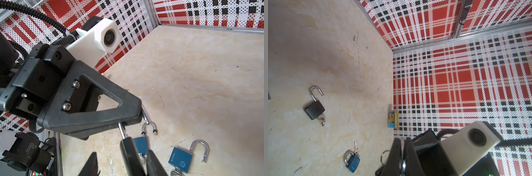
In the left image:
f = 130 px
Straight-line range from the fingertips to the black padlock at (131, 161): 15 millimetres.
